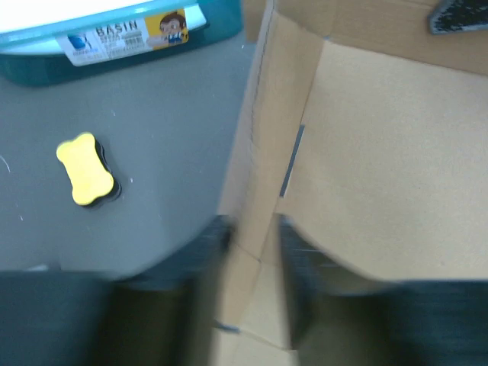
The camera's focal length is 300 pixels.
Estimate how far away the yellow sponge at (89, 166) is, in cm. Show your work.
Actual size ≈ 3.2 cm
Edges: (69, 176), (101, 161)
Size in pixels = √((101 - 69)² + (176 - 161)²) = 35 px
Depth = focal length · actual size / size in pixels = 300 · 3.2 / 35 = 27.4 cm
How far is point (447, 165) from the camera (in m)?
0.192
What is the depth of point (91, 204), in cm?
26.7
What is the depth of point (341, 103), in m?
0.192
